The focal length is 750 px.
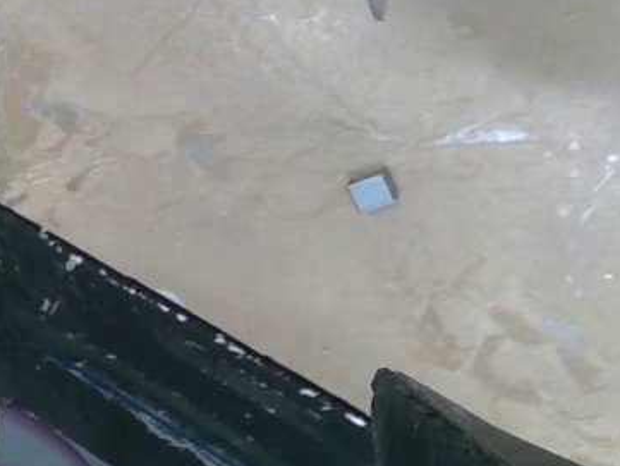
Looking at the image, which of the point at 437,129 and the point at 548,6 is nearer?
the point at 548,6

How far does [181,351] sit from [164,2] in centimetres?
13.9

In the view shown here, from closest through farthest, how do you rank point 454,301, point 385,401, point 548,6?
point 385,401 → point 548,6 → point 454,301

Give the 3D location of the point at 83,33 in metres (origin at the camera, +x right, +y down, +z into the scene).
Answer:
(-0.078, -0.069, 0.253)

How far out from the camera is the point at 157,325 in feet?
1.00

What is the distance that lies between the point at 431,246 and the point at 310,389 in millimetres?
81

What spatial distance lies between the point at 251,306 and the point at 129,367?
0.07m

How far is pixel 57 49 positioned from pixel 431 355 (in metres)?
0.17

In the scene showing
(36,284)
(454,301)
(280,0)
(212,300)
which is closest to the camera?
(280,0)

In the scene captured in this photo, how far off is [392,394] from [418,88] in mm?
114

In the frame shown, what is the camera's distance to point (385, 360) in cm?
27.6

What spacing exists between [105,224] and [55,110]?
1.88 inches

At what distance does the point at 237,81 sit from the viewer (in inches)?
9.58

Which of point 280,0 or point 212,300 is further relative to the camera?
point 212,300

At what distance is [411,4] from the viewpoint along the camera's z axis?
21.7cm

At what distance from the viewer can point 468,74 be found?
0.22 metres

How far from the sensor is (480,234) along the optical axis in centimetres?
24.1

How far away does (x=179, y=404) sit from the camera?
12.64 inches

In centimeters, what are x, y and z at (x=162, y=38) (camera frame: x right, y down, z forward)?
(-4.9, -6.3, 24.5)

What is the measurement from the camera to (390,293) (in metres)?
0.26

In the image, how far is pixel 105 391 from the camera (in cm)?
32.8

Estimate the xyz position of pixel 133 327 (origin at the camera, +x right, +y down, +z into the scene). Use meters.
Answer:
(-0.075, 0.040, 0.309)

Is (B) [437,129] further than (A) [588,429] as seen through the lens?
No
